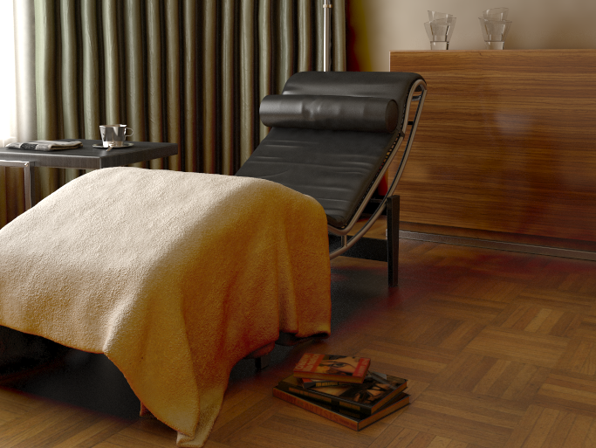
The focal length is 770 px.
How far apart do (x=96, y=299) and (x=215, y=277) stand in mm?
288

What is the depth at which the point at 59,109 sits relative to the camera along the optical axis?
12.2ft

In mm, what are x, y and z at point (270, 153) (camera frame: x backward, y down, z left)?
(-3020, -278, 109)

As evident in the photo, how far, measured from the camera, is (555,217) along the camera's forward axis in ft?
10.9

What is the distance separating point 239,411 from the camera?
191 centimetres

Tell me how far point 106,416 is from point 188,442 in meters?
0.26

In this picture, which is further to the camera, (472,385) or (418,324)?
(418,324)

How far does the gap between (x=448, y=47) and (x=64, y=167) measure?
1891mm

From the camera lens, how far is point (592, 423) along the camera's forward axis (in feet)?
5.98

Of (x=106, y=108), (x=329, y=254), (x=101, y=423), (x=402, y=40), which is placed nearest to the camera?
(x=101, y=423)

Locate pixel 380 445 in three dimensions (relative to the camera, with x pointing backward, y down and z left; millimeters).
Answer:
(-1734, 479, -180)

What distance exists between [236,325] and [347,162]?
0.99 metres

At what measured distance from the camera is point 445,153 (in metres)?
3.51

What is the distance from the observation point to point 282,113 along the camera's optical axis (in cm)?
303

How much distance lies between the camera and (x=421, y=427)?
1.81 meters

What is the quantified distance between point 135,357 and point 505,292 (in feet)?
5.16

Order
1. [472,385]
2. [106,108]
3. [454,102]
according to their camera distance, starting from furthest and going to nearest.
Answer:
[106,108] > [454,102] > [472,385]

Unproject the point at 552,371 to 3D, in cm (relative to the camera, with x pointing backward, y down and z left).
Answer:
(-212, 40, -69)

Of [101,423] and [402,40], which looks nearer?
[101,423]

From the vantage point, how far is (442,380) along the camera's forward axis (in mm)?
2072

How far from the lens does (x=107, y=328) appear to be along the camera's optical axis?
176cm

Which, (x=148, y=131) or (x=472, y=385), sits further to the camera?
(x=148, y=131)

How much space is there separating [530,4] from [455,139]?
2.63ft
